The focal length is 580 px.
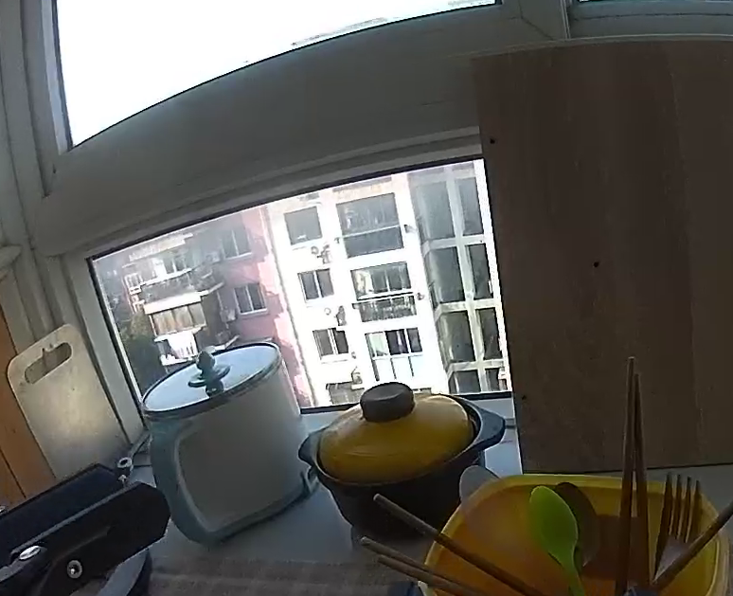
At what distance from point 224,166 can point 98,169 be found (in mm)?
205

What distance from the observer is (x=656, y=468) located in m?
0.501

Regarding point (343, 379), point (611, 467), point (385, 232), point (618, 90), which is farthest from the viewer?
point (343, 379)

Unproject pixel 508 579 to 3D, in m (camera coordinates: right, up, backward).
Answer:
(0.072, -0.148, -0.276)

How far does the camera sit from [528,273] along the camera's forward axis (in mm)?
517

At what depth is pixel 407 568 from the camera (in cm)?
24.6

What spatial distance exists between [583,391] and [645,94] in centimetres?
28.6

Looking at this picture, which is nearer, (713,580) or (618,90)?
(713,580)

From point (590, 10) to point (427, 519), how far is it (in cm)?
52.3

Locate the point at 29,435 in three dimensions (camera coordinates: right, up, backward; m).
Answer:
(-0.474, -0.148, -0.693)

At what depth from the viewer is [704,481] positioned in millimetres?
461

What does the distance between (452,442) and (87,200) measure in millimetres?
575

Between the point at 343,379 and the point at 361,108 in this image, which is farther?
the point at 343,379

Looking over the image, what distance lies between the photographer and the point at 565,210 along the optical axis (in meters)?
0.496

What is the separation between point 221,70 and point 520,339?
463 millimetres

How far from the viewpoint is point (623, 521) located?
270mm

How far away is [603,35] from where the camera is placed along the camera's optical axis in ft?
1.671

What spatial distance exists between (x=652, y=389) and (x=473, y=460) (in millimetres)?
183

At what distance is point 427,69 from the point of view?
0.542m

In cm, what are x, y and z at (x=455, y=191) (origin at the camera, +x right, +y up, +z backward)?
(9.4, 12.0, -64.1)

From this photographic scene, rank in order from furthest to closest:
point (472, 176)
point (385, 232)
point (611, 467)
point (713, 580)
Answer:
point (385, 232) → point (472, 176) → point (611, 467) → point (713, 580)

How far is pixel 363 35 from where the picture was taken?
1.835ft
